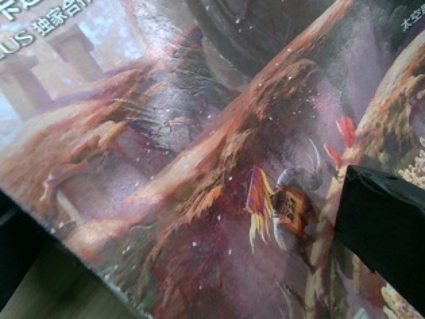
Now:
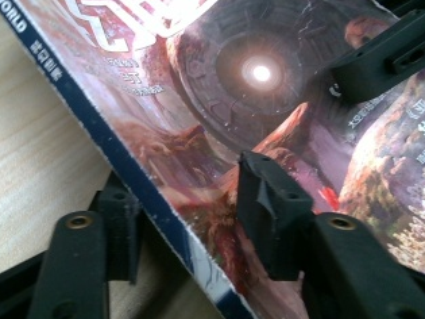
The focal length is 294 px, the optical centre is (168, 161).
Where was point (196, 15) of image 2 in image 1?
out of view
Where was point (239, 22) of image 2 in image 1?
out of view
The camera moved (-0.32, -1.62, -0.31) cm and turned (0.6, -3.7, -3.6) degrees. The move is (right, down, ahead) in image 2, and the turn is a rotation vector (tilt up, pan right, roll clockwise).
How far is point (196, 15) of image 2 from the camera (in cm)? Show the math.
Match in image 1: out of view, so can't triangulate
Estimated depth ≈ 15.8 cm
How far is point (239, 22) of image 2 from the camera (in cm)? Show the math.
Match in image 1: out of view, so can't triangulate
Estimated depth ≈ 15.2 cm
